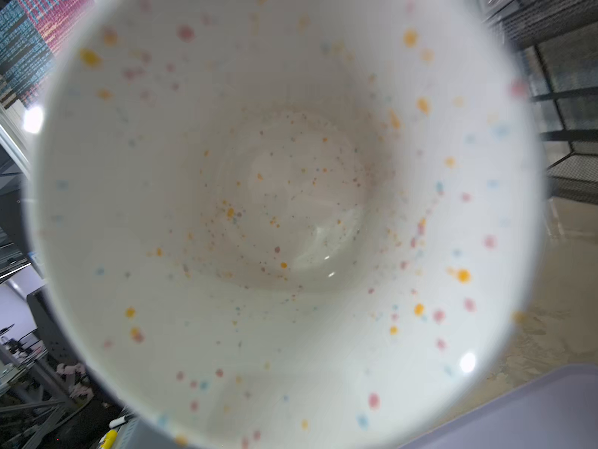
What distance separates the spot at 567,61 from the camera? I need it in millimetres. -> It's 474 millimetres away.
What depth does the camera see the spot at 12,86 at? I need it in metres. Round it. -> The camera is 0.51 metres from the spot at 12,86.
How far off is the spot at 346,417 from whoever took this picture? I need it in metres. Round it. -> The depth is 0.05 metres.
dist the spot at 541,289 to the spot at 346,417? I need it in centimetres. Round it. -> It comes to 55 centimetres.
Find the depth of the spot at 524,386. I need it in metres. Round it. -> I'd estimate 0.34 metres.
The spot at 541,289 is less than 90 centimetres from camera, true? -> yes
